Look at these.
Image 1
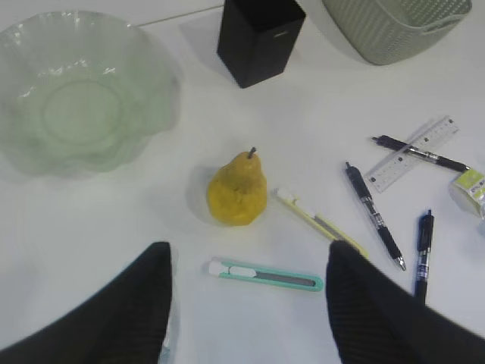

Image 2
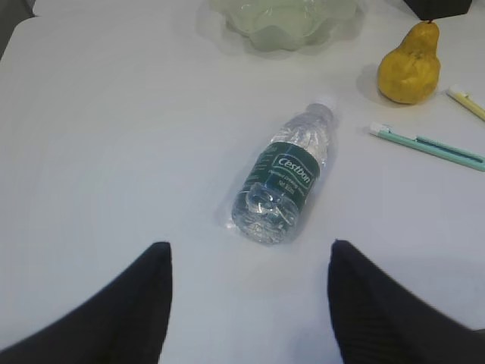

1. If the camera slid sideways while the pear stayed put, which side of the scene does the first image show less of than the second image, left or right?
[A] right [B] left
B
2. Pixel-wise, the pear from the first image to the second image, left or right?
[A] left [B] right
B
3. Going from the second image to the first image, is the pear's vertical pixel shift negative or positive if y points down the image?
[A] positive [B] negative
A
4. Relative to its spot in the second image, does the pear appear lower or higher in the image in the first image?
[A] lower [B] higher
A
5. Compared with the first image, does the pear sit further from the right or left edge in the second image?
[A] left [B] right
A
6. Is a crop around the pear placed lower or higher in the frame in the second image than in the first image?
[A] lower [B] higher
B
